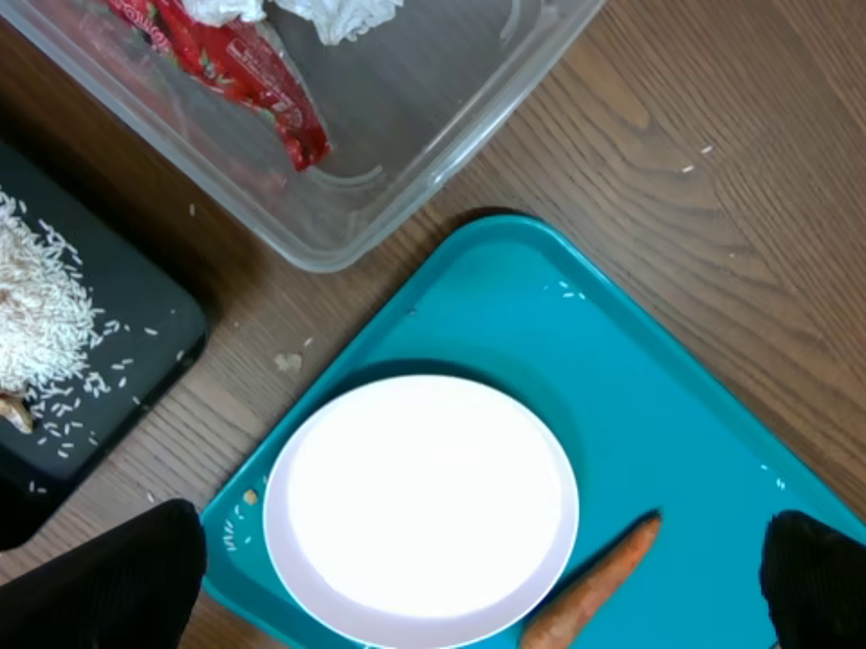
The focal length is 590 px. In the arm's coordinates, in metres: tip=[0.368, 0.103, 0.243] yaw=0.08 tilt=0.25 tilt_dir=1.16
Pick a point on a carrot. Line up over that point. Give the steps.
Carrot: at (614, 566)
Spot straight below the gripper: (432, 284)
Error right in the picture ≈ 0.115 m
Error up in the picture ≈ -0.183 m
Picture right, in the arm's axes = (cos(yaw), sin(yaw)) = (cos(0.08), sin(0.08)) = (0.997, 0.080)
Picture up, in the arm's axes = (-sin(yaw), cos(yaw)) = (-0.080, 0.997)
Move = error right × picture right + error up × picture up = 0.115 × (0.997, 0.080) + (-0.183) × (-0.080, 0.997) = (0.129, -0.173) m
New position = tip + move = (0.368, 0.103) + (0.129, -0.173) = (0.497, -0.070) m
Length of the move = √(0.129² + (-0.173)²) = 0.216 m
Lined up before the move (within 0.02 m)? 0.216 ≥ 0.02, so no
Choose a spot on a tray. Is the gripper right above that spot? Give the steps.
Tray: at (509, 316)
Spot straight below the gripper: (432, 284)
Error right in the picture ≈ 0.045 m
Error up in the picture ≈ -0.020 m
Picture right, in the arm's axes = (cos(yaw), sin(yaw)) = (cos(0.08), sin(0.08)) = (0.997, 0.080)
Picture up, in the arm's axes = (-sin(yaw), cos(yaw)) = (-0.080, 0.997)
Move = error right × picture right + error up × picture up = 0.045 × (0.997, 0.080) + (-0.020) × (-0.080, 0.997) = (0.046, -0.016) m
New position = tip + move = (0.368, 0.103) + (0.046, -0.016) = (0.414, 0.087) m
Length of the move = √(0.046² + (-0.016)²) = 0.049 m
Lined up (within 0.02 m)? 0.049 ≥ 0.02, so no
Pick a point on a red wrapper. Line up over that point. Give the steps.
Red wrapper: at (228, 54)
Spot straight below the gripper: (432, 284)
Error right in the picture ≈ -0.092 m
Error up in the picture ≈ 0.112 m
Picture right, in the arm's axes = (cos(yaw), sin(yaw)) = (cos(0.08), sin(0.08)) = (0.997, 0.080)
Picture up, in the arm's axes = (-sin(yaw), cos(yaw)) = (-0.080, 0.997)
Move = error right × picture right + error up × picture up = -0.092 × (0.997, 0.080) + 0.112 × (-0.080, 0.997) = (-0.101, 0.104) m
New position = tip + move = (0.368, 0.103) + (-0.101, 0.104) = (0.267, 0.207) m
Length of the move = √((-0.101)² + 0.104²) = 0.145 m
Lined up before the move (within 0.02 m)? 0.145 ≥ 0.02, so no
